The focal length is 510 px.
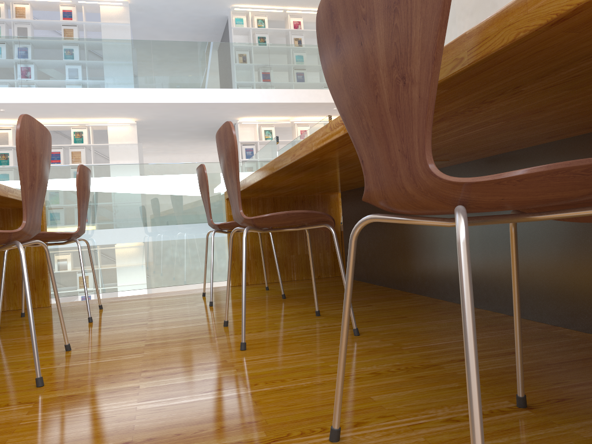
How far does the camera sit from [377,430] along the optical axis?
87 cm

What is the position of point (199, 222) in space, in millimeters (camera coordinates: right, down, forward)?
(-614, 5, 3252)

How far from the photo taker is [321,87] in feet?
27.8

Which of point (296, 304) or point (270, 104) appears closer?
point (296, 304)

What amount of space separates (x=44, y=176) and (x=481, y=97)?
1.23 m

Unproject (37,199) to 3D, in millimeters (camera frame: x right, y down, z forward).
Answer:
(-738, -65, 1462)

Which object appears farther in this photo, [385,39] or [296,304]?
[296,304]

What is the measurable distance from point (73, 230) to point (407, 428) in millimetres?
2624

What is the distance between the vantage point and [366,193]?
75 centimetres

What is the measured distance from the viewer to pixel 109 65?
7.61 metres

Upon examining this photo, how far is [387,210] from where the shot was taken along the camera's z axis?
0.75 m

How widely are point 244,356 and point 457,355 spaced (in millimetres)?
569

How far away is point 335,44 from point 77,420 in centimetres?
86

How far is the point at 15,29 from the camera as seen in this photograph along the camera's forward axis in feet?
27.2

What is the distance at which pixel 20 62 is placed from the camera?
7300 millimetres

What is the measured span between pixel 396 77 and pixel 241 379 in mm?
867

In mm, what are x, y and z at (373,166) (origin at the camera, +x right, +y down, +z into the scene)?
(106, -76, 704)

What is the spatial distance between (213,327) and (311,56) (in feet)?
23.8

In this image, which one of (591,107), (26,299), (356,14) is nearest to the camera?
(356,14)

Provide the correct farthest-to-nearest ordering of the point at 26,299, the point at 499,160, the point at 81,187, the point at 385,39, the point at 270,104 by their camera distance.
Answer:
the point at 270,104, the point at 81,187, the point at 499,160, the point at 26,299, the point at 385,39

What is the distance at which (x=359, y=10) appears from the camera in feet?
2.06

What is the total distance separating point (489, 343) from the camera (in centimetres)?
141

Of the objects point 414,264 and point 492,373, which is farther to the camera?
point 414,264
